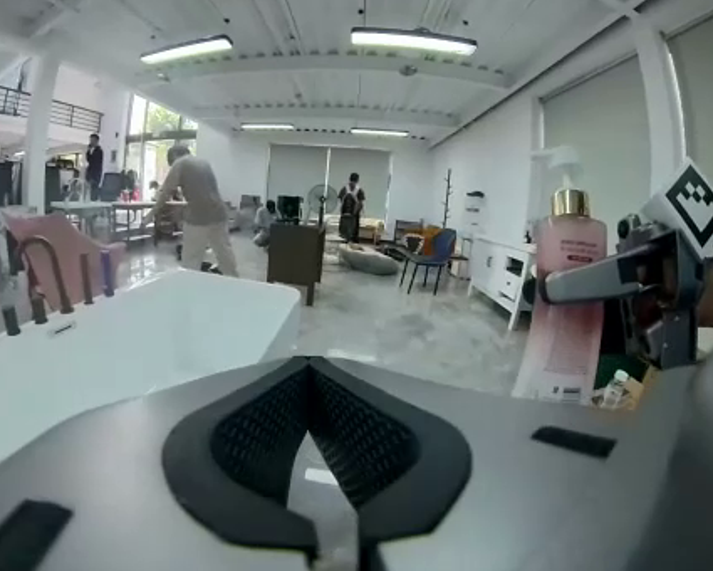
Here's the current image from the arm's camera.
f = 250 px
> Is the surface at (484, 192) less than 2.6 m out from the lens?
no
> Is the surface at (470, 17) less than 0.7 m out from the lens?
no
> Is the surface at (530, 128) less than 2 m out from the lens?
no
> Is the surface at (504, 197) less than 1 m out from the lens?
no
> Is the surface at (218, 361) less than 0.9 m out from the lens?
no
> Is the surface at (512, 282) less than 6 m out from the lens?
yes
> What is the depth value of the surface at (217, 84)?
approx. 2.98 m
